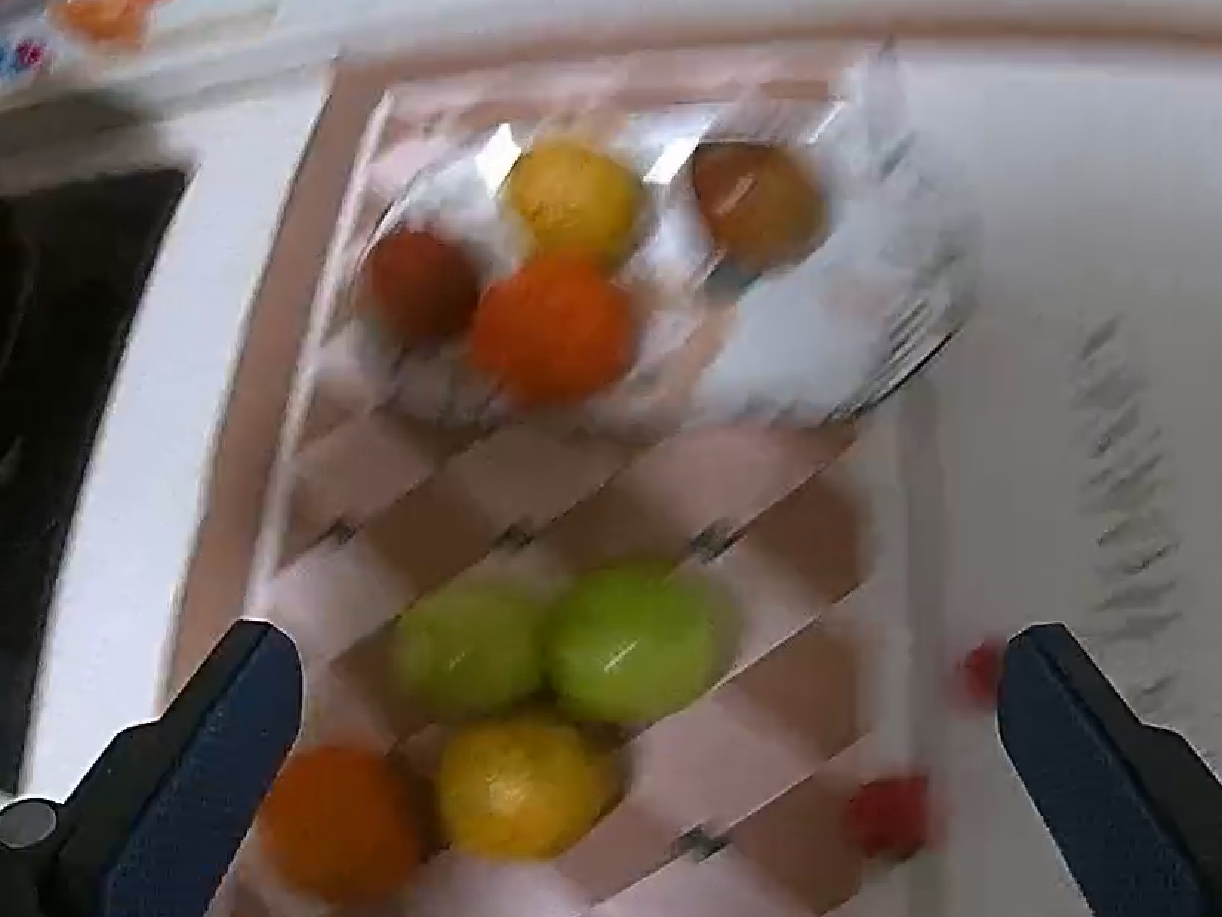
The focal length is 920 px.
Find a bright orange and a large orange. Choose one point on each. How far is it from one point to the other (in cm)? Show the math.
Bright orange: at (557, 329), depth ≈ 36.3 cm
Large orange: at (335, 824), depth ≈ 29.0 cm
Offset across the image ≈ 19.6 cm
Depth offset = 36.3 - 29.0 = 7.3 cm
Distance = √(offset across the image² + depth offset²) = √(19.6² + 7.3²) = 20.9 cm
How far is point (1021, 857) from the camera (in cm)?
28.7
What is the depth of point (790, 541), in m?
0.363
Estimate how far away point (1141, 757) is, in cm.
7.7
